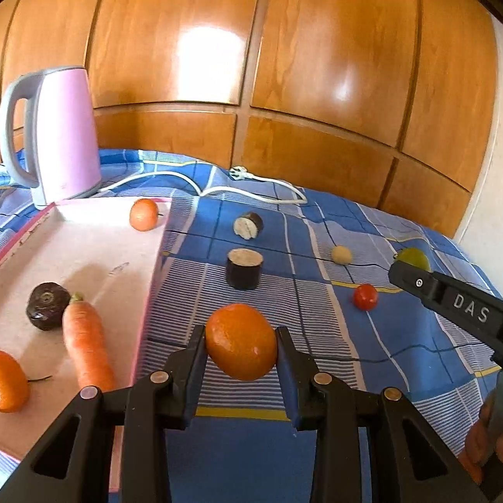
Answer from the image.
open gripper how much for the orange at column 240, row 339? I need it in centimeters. 3.2 cm
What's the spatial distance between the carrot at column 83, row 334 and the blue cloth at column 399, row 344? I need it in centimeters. 26.2 cm
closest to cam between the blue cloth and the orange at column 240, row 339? the orange
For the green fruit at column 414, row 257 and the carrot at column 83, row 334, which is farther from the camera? the green fruit
